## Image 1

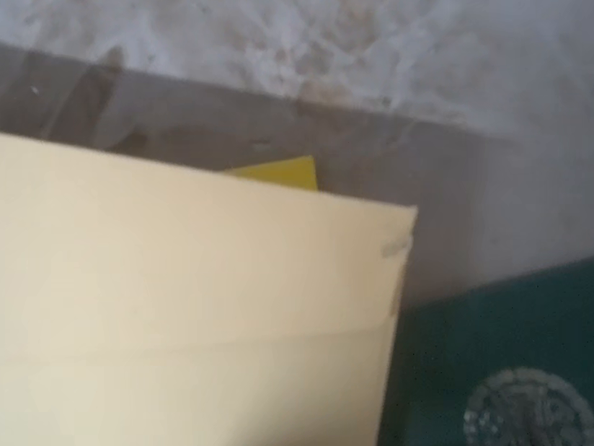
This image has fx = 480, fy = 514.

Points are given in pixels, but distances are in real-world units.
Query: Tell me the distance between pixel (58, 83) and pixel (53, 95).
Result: 0.1 in
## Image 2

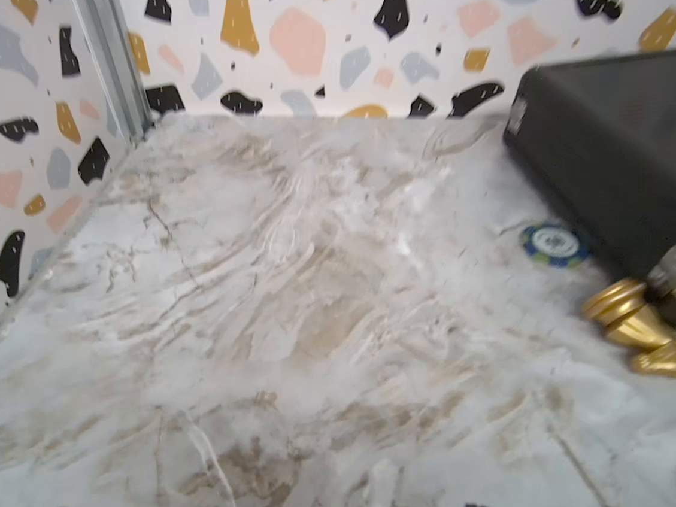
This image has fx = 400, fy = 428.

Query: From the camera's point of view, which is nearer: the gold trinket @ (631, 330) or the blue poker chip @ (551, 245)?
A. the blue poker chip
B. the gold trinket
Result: B
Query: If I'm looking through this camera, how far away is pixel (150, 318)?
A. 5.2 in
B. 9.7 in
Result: B
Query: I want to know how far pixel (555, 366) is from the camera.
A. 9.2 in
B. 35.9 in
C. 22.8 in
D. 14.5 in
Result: A
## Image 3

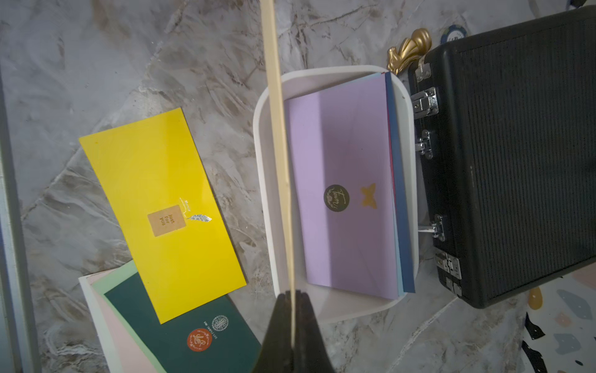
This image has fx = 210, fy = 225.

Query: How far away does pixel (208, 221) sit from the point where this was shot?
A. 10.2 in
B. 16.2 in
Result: A
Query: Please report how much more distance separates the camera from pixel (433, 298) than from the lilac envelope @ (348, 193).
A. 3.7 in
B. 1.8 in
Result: A
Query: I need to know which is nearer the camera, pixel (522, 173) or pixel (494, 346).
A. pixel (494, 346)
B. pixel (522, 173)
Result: B
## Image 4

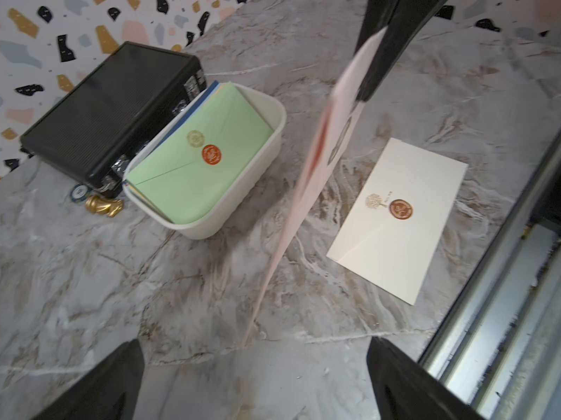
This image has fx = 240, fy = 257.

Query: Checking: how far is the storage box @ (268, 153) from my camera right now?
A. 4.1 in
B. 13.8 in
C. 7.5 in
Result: B
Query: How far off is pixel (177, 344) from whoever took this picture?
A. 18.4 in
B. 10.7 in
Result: B
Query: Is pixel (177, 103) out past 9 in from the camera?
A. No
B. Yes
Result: B
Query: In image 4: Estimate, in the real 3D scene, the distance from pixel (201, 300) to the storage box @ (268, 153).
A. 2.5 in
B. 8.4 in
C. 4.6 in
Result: B
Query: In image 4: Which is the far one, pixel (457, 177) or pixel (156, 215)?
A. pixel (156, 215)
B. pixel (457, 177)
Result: B
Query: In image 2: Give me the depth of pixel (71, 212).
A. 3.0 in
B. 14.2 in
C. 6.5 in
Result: B
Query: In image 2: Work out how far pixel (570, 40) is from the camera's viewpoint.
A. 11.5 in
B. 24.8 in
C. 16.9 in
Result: C
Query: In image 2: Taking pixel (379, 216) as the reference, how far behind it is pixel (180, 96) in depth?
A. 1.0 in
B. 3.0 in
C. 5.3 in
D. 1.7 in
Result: C
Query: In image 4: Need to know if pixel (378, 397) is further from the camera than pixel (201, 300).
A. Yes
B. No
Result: B
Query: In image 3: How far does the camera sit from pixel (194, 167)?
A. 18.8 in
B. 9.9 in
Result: B
